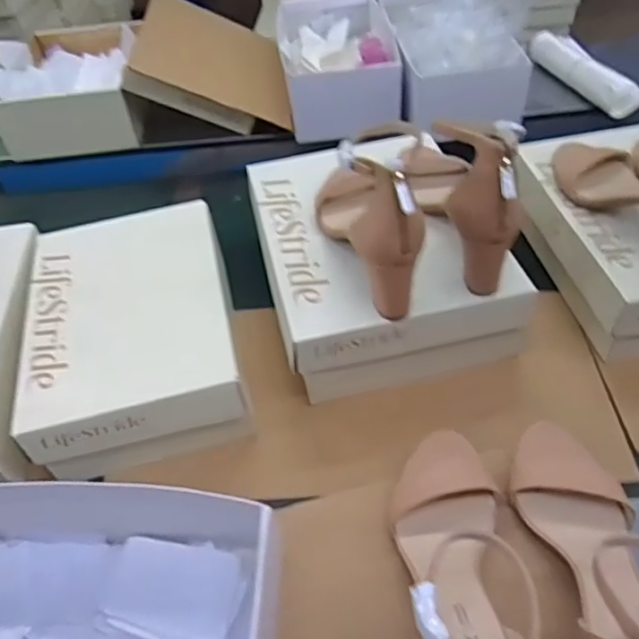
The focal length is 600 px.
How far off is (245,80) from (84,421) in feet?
2.13

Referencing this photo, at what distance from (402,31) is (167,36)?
39.3 centimetres

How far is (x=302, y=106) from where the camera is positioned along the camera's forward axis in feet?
2.92

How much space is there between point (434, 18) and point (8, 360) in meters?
0.74

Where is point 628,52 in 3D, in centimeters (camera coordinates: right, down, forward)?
(83.7, -72.4, 159.2)

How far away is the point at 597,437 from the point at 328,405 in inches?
10.76

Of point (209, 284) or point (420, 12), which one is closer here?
point (209, 284)

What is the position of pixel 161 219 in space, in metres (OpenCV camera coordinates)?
(-0.192, -0.122, 0.724)

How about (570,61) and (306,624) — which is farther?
(570,61)

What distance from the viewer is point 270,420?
2.062 ft

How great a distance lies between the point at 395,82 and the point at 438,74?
62 millimetres

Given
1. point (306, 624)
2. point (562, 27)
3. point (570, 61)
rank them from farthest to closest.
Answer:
point (562, 27) > point (570, 61) > point (306, 624)

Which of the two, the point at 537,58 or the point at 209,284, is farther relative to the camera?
the point at 537,58

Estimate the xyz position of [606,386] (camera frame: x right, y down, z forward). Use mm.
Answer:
(305, 71, 635)

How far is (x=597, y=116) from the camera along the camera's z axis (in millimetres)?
941

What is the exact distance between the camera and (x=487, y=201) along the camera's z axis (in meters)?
0.50

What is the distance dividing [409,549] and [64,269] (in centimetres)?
47.7

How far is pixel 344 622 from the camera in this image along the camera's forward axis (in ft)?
1.55

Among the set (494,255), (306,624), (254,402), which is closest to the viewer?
(306,624)

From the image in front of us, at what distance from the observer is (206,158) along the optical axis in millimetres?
947

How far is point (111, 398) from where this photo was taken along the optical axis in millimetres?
563

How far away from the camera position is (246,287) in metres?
0.77

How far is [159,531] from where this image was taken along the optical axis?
509mm
